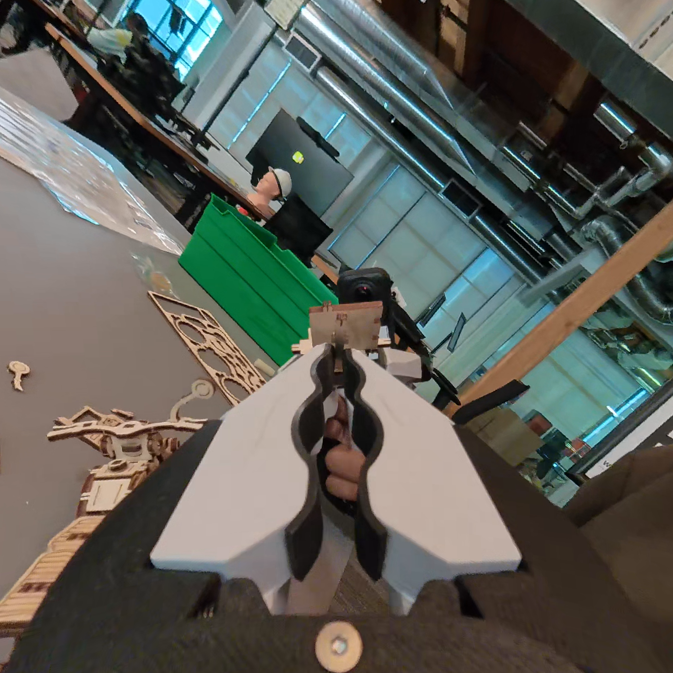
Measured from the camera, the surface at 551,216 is 490 centimeters away.
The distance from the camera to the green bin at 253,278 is 52 centimeters.
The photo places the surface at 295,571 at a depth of 7 centimeters.
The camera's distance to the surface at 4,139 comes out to 45 centimeters.
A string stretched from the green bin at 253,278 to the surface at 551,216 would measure 534 centimeters.
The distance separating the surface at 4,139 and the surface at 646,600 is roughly 69 centimeters.
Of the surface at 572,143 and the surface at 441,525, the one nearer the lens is the surface at 441,525.
